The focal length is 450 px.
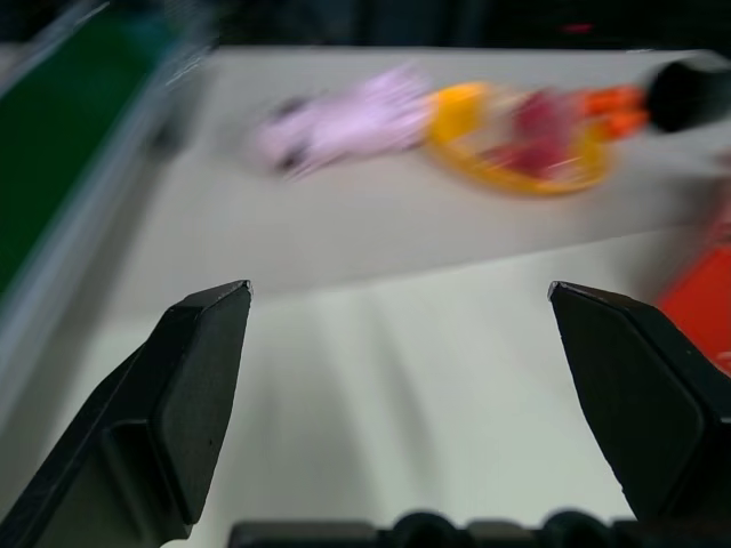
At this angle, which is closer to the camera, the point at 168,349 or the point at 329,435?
the point at 168,349

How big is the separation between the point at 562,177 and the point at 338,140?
18.7cm

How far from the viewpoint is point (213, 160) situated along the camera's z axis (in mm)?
360

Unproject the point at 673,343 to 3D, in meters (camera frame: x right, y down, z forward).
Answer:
(0.048, 0.011, 0.069)

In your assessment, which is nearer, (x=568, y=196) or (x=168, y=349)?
(x=168, y=349)

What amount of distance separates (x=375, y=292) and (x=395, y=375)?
60 millimetres

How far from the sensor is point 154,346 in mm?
69

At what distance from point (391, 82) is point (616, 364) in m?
0.352

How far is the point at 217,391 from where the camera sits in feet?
0.258

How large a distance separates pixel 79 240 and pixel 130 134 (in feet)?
0.289

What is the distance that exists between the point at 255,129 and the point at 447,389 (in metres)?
0.282

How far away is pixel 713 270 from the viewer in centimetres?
26.5

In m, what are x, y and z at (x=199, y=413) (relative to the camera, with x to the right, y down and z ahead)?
(-0.026, 0.022, 0.071)

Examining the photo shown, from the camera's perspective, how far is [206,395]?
0.240 feet

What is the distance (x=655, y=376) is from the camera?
67 millimetres

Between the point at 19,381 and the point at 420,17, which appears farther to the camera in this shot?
the point at 420,17

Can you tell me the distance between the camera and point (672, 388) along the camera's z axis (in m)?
0.064

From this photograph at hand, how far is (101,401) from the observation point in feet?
0.202

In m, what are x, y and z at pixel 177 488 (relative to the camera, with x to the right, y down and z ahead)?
(-0.027, 0.031, 0.064)

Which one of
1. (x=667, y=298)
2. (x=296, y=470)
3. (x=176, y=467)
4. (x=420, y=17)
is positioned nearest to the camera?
(x=176, y=467)

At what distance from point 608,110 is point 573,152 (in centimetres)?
11.1

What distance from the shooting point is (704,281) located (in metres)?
0.270

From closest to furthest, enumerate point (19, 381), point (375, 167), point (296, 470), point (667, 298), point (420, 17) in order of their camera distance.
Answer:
point (19, 381) → point (296, 470) → point (667, 298) → point (375, 167) → point (420, 17)
